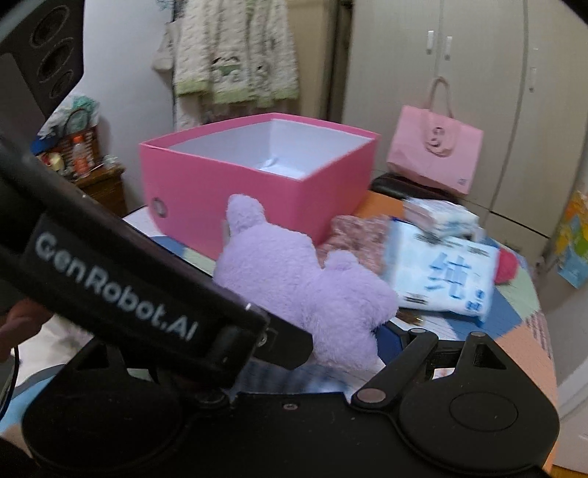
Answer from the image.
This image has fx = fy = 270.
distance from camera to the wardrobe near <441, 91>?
About 77.1 cm.
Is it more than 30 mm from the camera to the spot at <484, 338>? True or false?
True.
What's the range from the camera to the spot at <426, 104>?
About 82.8 cm.
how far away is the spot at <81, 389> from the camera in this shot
About 4.6 cm.
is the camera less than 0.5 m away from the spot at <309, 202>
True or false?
True.
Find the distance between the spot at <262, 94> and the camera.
About 101.2 cm.
